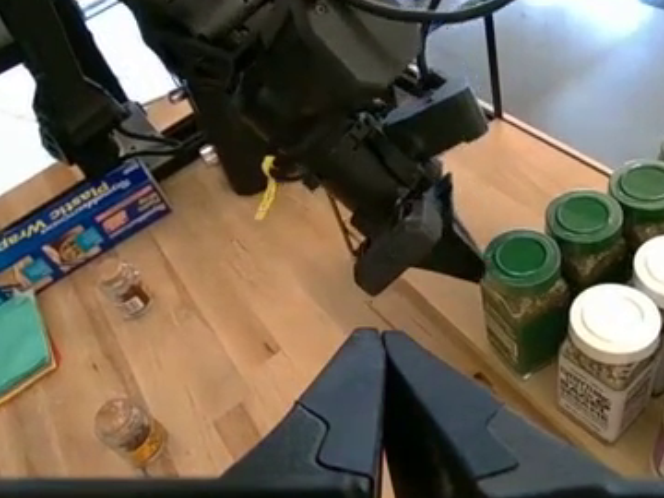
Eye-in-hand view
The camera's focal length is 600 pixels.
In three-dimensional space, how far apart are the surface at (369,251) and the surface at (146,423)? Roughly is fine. Close to 11 inches.
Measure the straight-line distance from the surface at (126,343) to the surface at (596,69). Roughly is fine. They're about 73 inches apart.
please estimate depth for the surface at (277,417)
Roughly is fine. The surface at (277,417) sits about 20 inches away.
